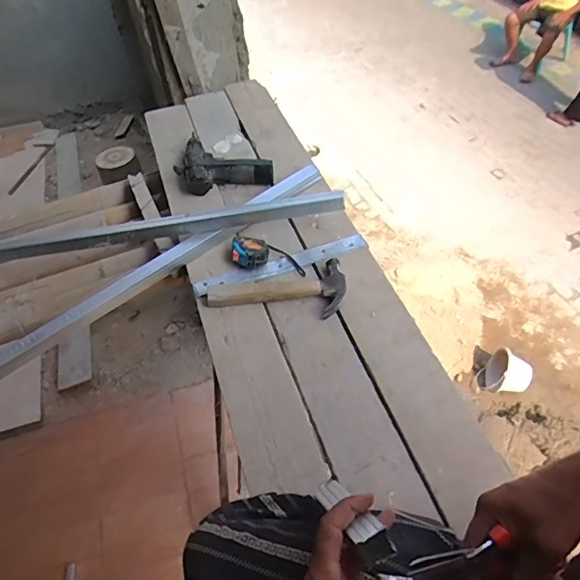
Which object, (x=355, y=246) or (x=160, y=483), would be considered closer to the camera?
(x=355, y=246)

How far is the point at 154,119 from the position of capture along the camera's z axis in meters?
1.216

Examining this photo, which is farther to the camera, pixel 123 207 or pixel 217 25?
pixel 217 25

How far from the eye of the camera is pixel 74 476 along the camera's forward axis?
2.176 meters

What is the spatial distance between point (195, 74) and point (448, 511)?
1.268 m

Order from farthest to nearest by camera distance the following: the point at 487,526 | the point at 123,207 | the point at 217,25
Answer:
1. the point at 217,25
2. the point at 123,207
3. the point at 487,526

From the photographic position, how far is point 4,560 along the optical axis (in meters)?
1.913

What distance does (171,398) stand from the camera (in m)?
2.435

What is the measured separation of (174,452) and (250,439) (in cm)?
177.5

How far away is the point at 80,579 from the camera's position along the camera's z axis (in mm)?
1936

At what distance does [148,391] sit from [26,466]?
62.2 cm

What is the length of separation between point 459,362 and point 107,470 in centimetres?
192.4

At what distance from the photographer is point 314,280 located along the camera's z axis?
87.3 cm

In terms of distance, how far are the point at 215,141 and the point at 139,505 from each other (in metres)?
1.745

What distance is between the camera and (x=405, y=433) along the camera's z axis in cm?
68.9

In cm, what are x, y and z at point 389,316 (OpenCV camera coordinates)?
(17.1, 4.6, 81.0)

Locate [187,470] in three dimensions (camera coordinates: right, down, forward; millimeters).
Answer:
(-455, 802, 2092)

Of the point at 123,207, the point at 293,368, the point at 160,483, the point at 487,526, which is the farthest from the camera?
the point at 160,483

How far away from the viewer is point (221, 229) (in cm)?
93.6

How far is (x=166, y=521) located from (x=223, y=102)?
178.6cm

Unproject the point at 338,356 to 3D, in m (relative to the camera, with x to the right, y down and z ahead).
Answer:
(0.082, 0.111, 0.789)

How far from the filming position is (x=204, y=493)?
2078 millimetres

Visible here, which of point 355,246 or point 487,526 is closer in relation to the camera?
point 487,526
